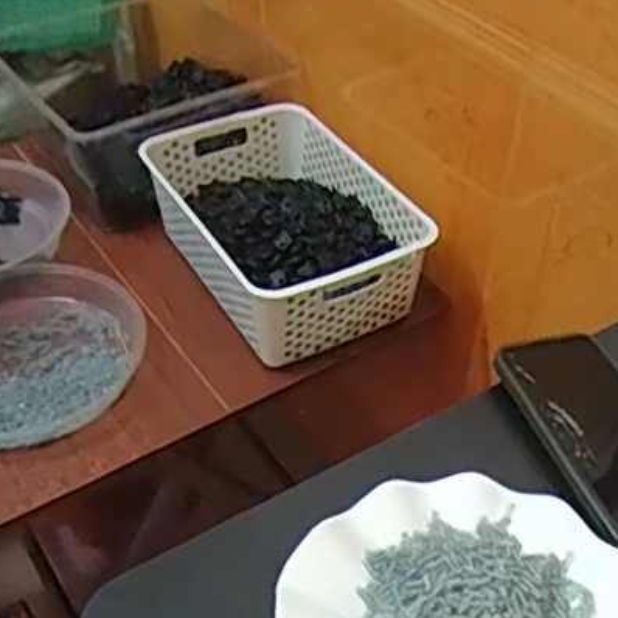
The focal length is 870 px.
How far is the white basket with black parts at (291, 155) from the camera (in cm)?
94.3
